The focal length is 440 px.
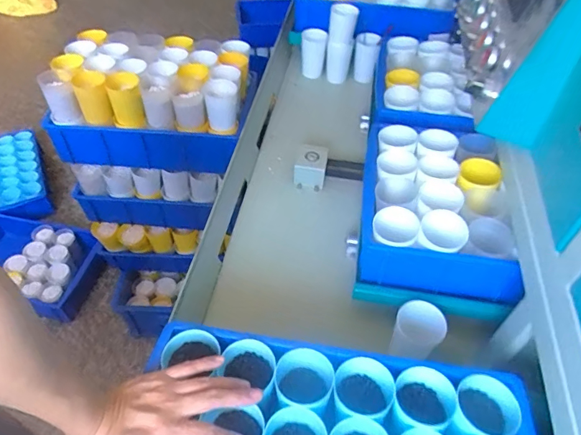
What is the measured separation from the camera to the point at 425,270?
2.026 ft

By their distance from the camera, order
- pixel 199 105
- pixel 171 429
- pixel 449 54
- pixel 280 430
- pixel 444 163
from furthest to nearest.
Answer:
pixel 449 54
pixel 199 105
pixel 444 163
pixel 280 430
pixel 171 429

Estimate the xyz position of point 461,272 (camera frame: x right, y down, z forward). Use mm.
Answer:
(236, 76, 606)

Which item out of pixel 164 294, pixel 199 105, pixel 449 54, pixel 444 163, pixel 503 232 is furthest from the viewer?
pixel 164 294

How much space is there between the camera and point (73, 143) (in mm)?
913

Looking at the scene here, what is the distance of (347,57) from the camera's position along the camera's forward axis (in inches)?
44.84

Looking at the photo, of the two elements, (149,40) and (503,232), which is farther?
(149,40)

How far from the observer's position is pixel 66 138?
0.91m

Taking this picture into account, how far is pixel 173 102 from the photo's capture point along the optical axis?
2.811ft

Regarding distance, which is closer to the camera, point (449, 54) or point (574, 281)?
point (574, 281)

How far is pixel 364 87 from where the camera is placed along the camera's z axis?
114.5 cm

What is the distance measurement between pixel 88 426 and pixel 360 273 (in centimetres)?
39.6

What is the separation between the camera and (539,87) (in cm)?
52.0

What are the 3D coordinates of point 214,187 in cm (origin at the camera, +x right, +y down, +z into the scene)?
(-16.7, -6.7, 96.9)

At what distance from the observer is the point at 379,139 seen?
744mm

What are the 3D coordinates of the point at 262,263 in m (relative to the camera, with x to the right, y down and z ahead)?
(-0.067, 0.112, 1.057)

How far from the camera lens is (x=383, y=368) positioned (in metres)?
0.48

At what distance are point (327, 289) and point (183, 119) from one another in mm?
486

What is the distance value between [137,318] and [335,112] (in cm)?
78.2

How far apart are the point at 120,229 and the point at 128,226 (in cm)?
2.1

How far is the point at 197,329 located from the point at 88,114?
1.903 ft

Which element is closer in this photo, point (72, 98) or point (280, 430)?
point (280, 430)

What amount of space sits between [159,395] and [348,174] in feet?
1.90
